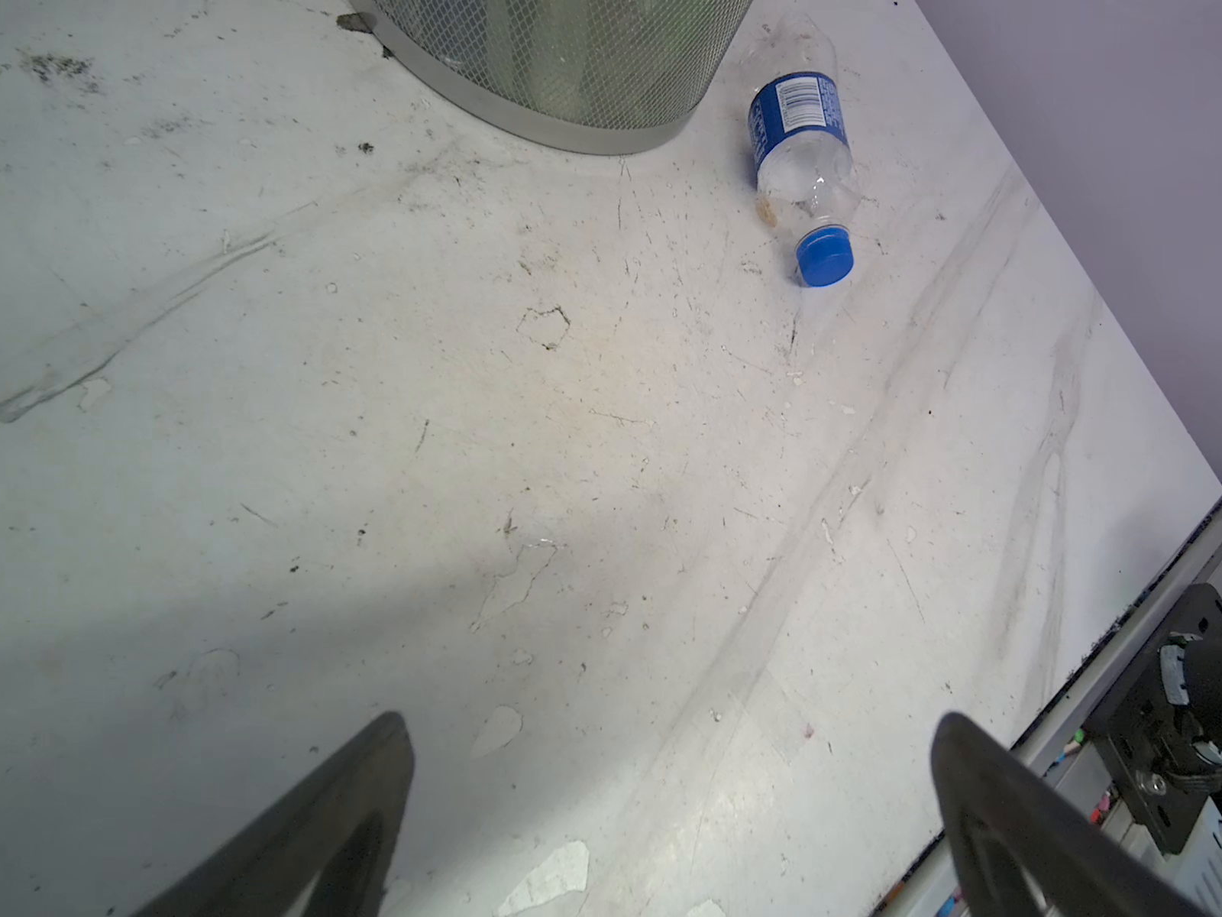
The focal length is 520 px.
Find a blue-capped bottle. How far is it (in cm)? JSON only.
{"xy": [805, 159], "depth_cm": 29.6}
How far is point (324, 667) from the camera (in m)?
0.162
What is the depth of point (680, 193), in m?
0.307
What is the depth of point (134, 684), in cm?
14.4
